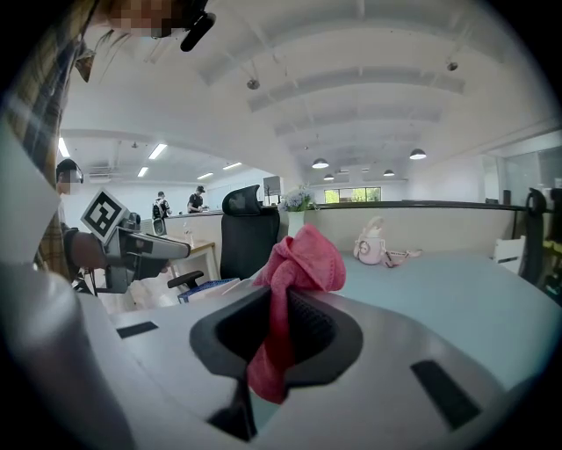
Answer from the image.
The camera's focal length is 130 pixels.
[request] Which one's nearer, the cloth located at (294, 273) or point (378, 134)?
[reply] the cloth located at (294, 273)
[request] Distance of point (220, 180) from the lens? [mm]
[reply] 5102 mm
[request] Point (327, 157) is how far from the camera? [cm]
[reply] 500.3 cm
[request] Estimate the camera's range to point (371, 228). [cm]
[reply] 47.3 cm
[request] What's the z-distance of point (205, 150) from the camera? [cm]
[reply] 218.0 cm
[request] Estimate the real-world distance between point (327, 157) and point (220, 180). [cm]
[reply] 450.0 cm
